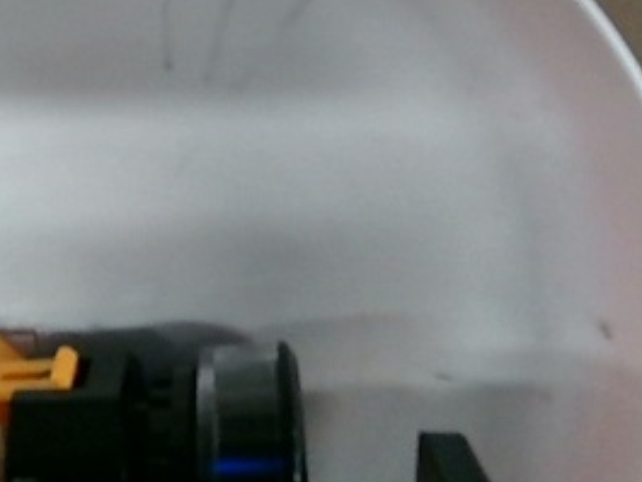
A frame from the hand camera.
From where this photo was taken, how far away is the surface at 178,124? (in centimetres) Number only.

14.2

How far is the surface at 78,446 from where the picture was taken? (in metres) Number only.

0.132

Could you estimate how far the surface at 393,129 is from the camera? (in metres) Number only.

0.147

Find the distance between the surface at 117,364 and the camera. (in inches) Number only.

5.7

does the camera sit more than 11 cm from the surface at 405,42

Yep.

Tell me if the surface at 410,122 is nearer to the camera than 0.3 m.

Yep.

